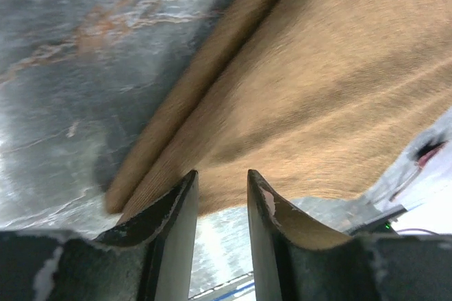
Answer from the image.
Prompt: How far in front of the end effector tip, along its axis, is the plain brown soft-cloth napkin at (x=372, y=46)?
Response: 4.0 centimetres

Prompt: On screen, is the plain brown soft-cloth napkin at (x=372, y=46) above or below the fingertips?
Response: above

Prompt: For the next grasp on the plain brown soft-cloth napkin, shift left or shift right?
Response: right

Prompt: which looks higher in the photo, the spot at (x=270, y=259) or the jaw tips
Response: the jaw tips

